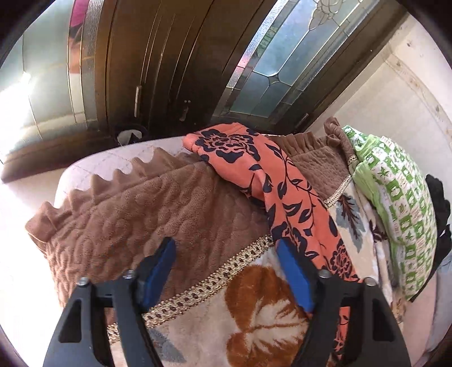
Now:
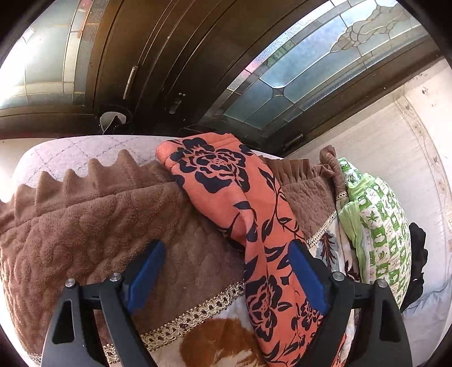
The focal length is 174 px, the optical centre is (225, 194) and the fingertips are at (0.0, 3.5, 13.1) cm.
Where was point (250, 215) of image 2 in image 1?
[263, 173]
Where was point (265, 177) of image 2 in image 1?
[272, 150]
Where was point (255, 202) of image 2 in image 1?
[267, 168]
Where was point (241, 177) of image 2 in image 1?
[251, 151]
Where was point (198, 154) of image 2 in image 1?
[215, 140]
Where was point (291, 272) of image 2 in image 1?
[312, 225]
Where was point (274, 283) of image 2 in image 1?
[298, 234]
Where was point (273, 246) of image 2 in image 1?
[290, 203]
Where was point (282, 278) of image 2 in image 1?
[305, 230]
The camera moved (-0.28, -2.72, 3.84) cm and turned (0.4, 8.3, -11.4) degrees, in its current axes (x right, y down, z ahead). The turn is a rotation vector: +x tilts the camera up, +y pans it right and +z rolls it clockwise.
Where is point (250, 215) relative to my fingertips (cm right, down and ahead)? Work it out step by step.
Match in image 1: (263, 173)
Lens distortion: small
With the camera's turn undone = (263, 173) rotated by (-0.4, -8.3, 11.4) degrees = (241, 180)
Shift in y = 180 − 215 = -35 px
Pixels from centre = 180 − 194 = -14 px
Depth = (focal length × move down − pixels from centre × move ahead) ÷ shift = (174 × (-2.72) − (-14) × 3.84) ÷ (-35) = (-473.28 − (-53.76)) ÷ (-35) = -419.52 ÷ (-35) = 12.0 cm
Right of the camera = (x − centre x) × depth ÷ focal length = (250 − 225) × 12.0 ÷ 174 = 1.7 cm
Down from the camera = (y − centre y) × depth ÷ focal length = (215 − 194) × 12.0 ÷ 174 = 1.4 cm
From the fingertips = (right, down, depth) − fingertips = (1.7, 1.4, 12.0) − (0.0, 3.5, 13.1) = (1.7, -2.1, -1.1) cm
Would the fingertips close on that exact spot? no
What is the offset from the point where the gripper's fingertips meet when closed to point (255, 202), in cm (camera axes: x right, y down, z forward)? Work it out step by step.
Match in image 1: (267, 168)
Lens distortion: small
With the camera's turn undone = (267, 168) rotated by (-0.4, -8.3, 11.4) degrees = (245, 176)
Shift in y = 176 − 202 = -26 px
Pixels from centre = 176 − 194 = -18 px
Depth = (focal length × move down − pixels from centre × move ahead) ÷ shift = (174 × (-2.72) − (-18) × 3.84) ÷ (-26) = (-473.28 − (-69.12)) ÷ (-26) = -404.16 ÷ (-26) = 15.5 cm
Right of the camera = (x − centre x) × depth ÷ focal length = (255 − 225) × 15.5 ÷ 174 = 2.7 cm
Down from the camera = (y − centre y) × depth ÷ focal length = (202 − 194) × 15.5 ÷ 174 = 0.7 cm
From the fingertips = (right, down, depth) − fingertips = (2.7, 0.7, 15.5) − (0.0, 3.5, 13.1) = (2.7, -2.8, 2.4) cm
Would the fingertips close on that exact spot? no
